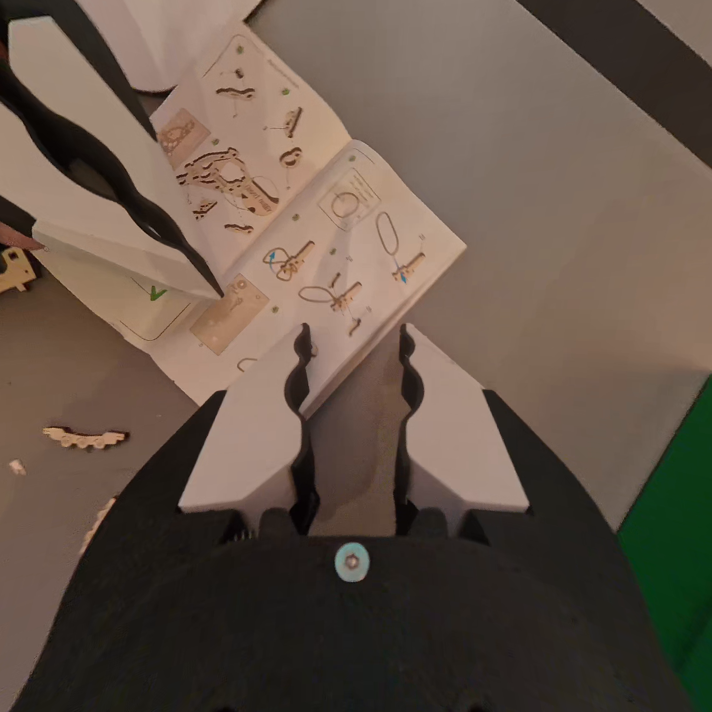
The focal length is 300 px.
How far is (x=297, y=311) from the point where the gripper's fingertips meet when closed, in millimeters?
36

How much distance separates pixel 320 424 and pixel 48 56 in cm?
17.5

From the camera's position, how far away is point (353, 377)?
6.58 inches

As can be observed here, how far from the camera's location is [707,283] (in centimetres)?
17.4

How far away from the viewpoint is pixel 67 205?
0.10 m

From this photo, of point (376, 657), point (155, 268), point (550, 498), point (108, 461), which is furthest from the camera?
point (108, 461)

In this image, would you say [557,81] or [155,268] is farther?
[557,81]

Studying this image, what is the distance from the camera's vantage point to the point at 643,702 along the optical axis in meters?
0.04

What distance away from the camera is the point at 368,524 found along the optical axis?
166 millimetres

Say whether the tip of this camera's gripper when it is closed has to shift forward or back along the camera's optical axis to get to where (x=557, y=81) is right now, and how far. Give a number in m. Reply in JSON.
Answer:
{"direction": "forward", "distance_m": 0.021}

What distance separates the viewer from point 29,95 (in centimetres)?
9.7

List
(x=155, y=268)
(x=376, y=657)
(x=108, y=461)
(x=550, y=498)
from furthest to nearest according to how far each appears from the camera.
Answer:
(x=108, y=461) > (x=155, y=268) > (x=550, y=498) > (x=376, y=657)

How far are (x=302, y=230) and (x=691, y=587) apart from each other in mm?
244

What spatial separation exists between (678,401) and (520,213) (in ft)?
0.46

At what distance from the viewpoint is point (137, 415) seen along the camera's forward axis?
0.16 meters

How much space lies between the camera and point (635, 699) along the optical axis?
37 mm

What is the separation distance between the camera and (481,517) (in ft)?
0.20

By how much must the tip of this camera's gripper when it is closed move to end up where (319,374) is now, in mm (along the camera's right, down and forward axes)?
(-21, 25, 13)

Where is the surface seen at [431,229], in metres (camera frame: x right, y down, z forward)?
(0.043, -0.072, 0.170)

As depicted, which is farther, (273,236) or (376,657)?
(273,236)

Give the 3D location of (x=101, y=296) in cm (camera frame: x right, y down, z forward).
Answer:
(-13.9, -3.3, 16.3)

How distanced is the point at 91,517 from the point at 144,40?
0.26 m

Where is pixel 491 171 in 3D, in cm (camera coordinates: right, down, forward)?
(7.8, -10.6, 17.2)

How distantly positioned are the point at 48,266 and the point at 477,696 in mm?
239

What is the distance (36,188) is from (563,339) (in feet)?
0.78

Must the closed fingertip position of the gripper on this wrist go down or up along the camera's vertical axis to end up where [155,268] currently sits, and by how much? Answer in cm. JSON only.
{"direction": "up", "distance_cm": 2.1}

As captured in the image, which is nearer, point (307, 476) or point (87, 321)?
point (307, 476)
